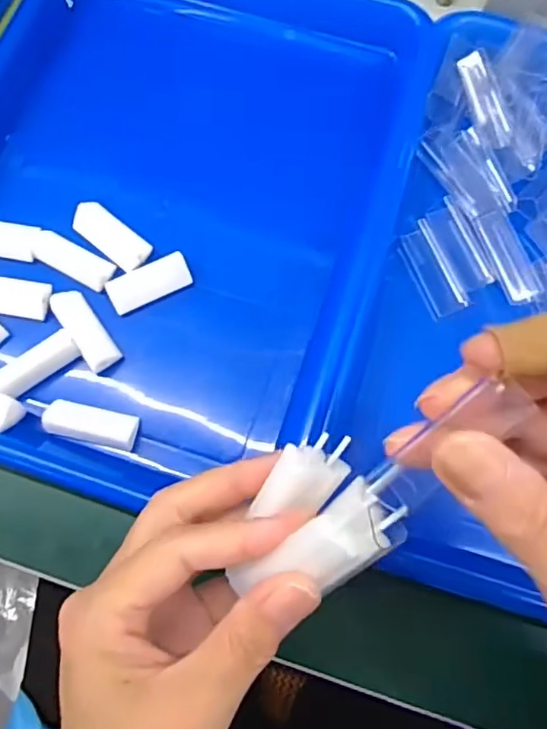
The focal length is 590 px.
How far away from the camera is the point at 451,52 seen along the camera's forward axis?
13.85 inches

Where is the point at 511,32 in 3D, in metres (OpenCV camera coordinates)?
(0.143, -0.200, 0.353)

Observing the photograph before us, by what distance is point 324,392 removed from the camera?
0.972 ft

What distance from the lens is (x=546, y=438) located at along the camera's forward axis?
0.205 m

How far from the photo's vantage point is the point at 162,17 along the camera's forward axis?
0.386m

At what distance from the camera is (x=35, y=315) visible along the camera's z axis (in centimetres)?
31.9

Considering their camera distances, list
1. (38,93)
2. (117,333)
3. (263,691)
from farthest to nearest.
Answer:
(263,691), (38,93), (117,333)

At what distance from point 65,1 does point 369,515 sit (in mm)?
371

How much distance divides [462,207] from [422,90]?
0.242 feet

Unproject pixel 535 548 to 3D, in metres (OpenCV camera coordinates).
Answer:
(0.072, 0.050, 0.165)

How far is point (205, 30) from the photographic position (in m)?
0.385

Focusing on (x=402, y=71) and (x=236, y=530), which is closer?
(x=236, y=530)

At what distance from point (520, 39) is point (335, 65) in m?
0.110

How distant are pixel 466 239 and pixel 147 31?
9.85 inches

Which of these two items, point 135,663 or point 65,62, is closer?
point 135,663

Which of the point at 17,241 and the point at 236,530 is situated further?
the point at 17,241

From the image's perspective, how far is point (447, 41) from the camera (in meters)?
0.351

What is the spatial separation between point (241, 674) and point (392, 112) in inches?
11.83

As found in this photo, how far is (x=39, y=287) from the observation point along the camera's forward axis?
12.76 inches

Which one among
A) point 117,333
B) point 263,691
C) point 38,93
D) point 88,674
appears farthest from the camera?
point 263,691

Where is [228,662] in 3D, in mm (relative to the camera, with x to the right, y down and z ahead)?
(-15, 100, 201)

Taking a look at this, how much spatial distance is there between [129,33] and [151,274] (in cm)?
18.1

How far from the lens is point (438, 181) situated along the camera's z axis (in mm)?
345
